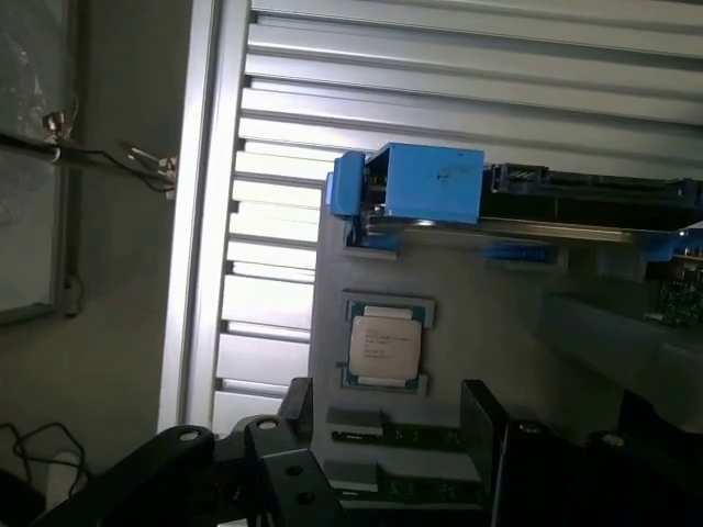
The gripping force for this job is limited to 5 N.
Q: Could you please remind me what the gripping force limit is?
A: 5 N
Q: Which is nearer to the camera, would you say: the spot at x=102, y=493 or the cpu seen at x=386, y=343?
A: the spot at x=102, y=493
Q: the depth at the spot at x=256, y=444? [cm]
A: 9.7cm
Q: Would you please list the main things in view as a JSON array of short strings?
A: ["cpu", "green circuit boards in grey holders", "blue and black component", "grey base plate", "ridged metal surface", "black gripper", "black cables"]
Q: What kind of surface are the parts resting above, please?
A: A ridged, silvery metal surface
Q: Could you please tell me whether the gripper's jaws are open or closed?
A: The gripper's jaws are open, with a gap between them.
